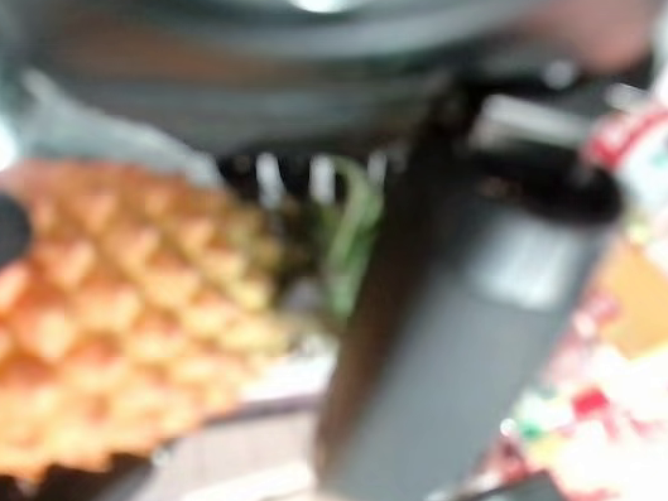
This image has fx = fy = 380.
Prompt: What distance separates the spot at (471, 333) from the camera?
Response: 62 millimetres

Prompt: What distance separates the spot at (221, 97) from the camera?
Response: 65 millimetres

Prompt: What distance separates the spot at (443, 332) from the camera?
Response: 64 millimetres

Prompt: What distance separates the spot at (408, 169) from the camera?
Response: 67 millimetres

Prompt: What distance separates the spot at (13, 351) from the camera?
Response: 81 millimetres

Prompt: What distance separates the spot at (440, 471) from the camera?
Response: 83 millimetres

